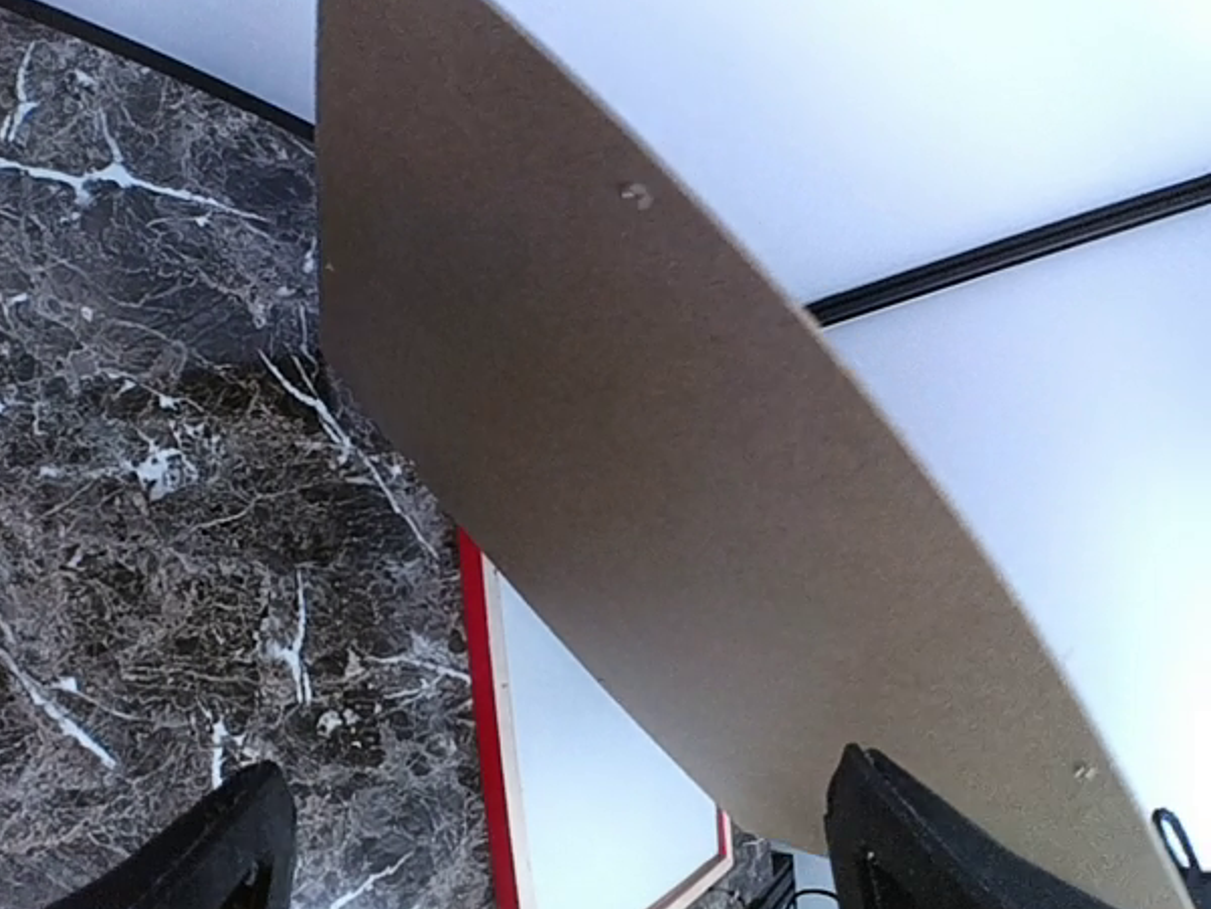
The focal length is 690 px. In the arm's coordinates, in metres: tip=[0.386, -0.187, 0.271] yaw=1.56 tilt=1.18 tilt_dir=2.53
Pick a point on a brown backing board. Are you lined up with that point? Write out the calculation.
Brown backing board: pixel (642, 433)
Where the gripper would land if lowered straight down: (78, 726)
Error right in the image ≈ 0.067 m
Error up in the image ≈ 0.092 m
Image right, in the arm's axes = (cos(yaw), sin(yaw)) = (cos(1.56), sin(1.56)) = (0.011, 1.000)
Image up, in the arm's axes = (-sin(yaw), cos(yaw)) = (-1.000, 0.011)
Move = error right × image right + error up × image up = 0.067 × (0.011, 1.000) + 0.092 × (-1.000, 0.011) = (-0.091, 0.068) m
Goal = tip + move = (0.386, -0.187) + (-0.091, 0.068) = (0.295, -0.119) m
Length of the move = √((-0.091)² + 0.068²) = 0.114 m
Lined up (within 0.02 m)? 0.114 ≥ 0.02, so no
